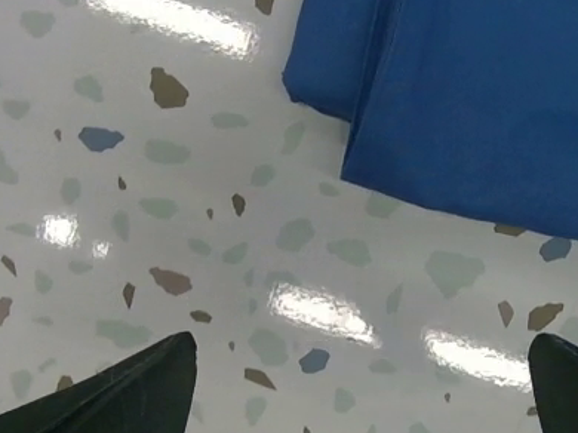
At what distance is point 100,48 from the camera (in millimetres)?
276

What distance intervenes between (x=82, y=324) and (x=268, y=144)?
5.05 inches

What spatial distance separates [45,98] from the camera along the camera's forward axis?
282mm

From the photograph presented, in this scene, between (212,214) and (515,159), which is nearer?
(515,159)

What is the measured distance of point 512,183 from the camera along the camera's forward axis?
0.226m

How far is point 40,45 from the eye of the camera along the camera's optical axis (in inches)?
10.95

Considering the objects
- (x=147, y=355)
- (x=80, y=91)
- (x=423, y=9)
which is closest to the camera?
(x=147, y=355)

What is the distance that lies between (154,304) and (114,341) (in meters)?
0.029

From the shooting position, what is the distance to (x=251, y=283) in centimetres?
28.7

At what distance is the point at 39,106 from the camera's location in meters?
0.283

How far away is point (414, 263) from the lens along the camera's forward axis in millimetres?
278

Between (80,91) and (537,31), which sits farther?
(80,91)

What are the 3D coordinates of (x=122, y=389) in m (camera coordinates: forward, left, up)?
(0.108, 0.030, -0.032)

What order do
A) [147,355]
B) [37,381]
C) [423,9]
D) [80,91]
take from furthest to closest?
1. [37,381]
2. [80,91]
3. [423,9]
4. [147,355]

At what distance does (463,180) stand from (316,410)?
0.473ft

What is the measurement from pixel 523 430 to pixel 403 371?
74mm

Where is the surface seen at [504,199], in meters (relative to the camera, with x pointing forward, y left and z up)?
(0.228, -0.087, 0.007)

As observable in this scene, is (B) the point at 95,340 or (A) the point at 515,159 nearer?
(A) the point at 515,159

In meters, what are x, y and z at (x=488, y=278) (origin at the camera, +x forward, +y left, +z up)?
(0.276, -0.098, -0.030)

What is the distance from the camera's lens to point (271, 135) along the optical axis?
275 millimetres

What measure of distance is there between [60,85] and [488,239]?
0.208 meters

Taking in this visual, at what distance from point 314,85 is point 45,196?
138 mm

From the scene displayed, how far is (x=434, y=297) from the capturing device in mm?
280
